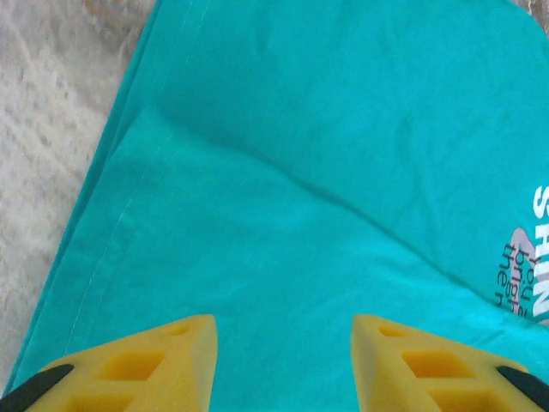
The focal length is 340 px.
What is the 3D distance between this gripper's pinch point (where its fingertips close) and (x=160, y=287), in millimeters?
70

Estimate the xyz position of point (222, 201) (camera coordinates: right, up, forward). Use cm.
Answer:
(-2.5, 0.2, 15.2)

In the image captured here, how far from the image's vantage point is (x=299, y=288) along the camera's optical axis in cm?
17.4

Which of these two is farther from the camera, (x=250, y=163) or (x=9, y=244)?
(x=250, y=163)

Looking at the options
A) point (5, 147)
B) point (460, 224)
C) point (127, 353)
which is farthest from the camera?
point (460, 224)

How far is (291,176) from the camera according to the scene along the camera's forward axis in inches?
6.54

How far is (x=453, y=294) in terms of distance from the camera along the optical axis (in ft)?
0.750

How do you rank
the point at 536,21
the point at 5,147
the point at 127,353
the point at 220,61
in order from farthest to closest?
the point at 536,21
the point at 220,61
the point at 5,147
the point at 127,353

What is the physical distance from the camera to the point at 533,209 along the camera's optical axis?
0.923 ft

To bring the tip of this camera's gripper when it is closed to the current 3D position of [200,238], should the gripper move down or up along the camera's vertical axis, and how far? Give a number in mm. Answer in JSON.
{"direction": "up", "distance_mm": 21}

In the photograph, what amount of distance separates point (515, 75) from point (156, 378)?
31.9cm

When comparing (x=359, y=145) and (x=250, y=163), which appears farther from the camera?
(x=359, y=145)

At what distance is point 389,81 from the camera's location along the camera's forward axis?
0.199 m

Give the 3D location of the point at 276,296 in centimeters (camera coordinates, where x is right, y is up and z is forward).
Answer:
(-0.1, -4.5, 16.8)

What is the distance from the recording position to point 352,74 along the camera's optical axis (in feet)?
0.609

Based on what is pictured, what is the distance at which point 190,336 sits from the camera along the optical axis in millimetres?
75

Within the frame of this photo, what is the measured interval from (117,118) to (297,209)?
91 mm

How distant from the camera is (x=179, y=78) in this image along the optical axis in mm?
139

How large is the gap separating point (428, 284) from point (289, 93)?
0.491ft

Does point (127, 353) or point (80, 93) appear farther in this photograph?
point (80, 93)

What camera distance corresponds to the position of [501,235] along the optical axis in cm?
25.7

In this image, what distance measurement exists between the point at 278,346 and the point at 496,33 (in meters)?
0.268

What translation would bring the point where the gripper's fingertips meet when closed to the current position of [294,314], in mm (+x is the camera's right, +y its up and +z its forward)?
(7, -21, 80)

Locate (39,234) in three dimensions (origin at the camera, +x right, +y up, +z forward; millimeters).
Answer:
(-89, -10, 124)

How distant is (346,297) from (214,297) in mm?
76

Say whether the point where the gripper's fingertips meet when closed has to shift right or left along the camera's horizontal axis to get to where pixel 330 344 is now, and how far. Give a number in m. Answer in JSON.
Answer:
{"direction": "right", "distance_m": 0.027}

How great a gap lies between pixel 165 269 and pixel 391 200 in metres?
0.132
